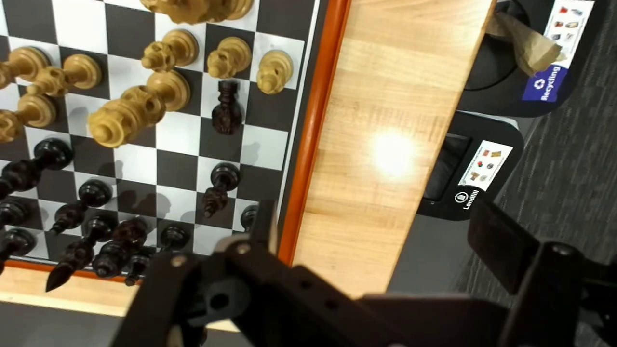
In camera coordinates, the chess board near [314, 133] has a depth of 32.3 cm.
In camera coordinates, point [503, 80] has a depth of 78.3 cm.
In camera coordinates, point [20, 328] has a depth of 168.1 cm.
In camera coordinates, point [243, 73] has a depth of 29.7 cm.
